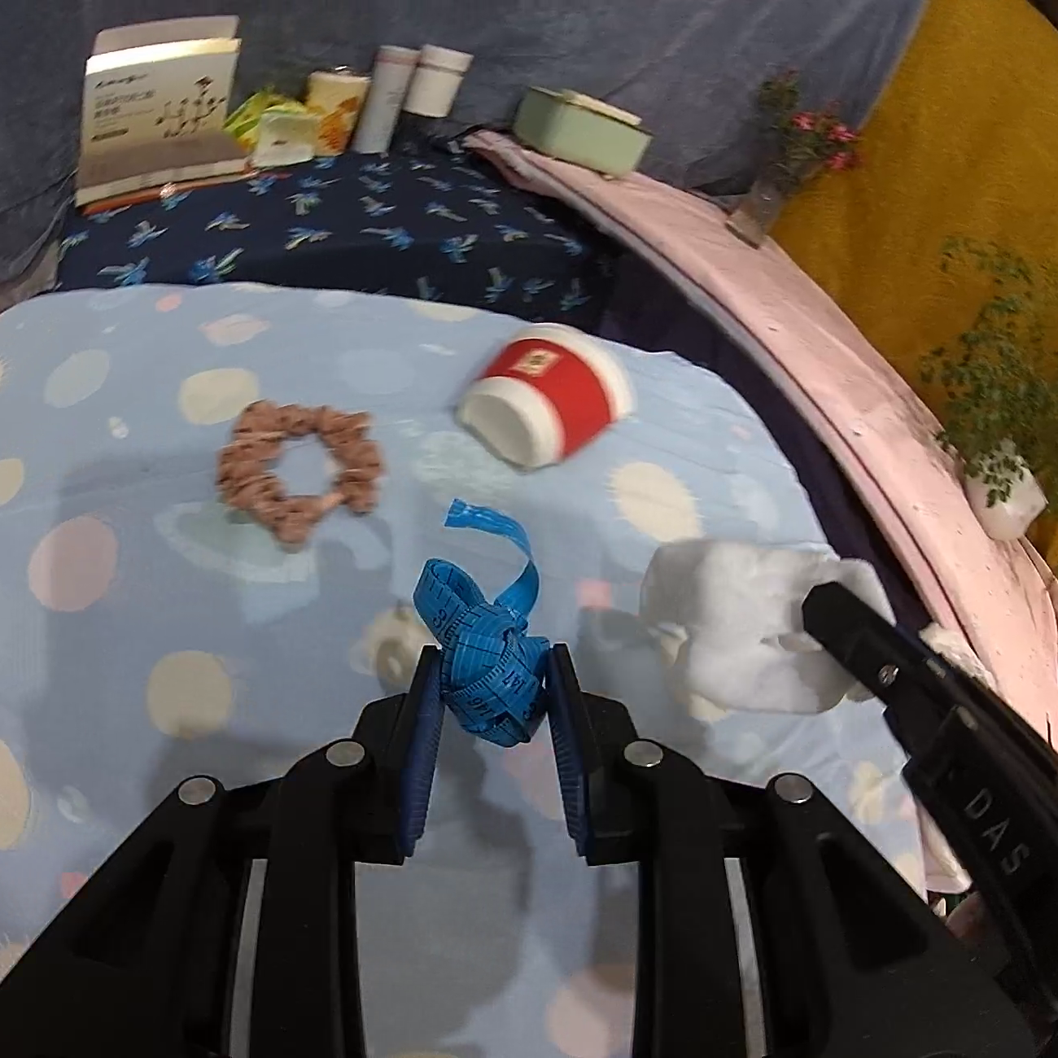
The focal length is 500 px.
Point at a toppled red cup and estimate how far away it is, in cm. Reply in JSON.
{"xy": [548, 400], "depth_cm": 24.7}
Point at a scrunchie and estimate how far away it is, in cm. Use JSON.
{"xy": [300, 473], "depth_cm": 21.2}
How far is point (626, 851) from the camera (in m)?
0.07
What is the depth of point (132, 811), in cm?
11.8
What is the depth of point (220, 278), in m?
0.34
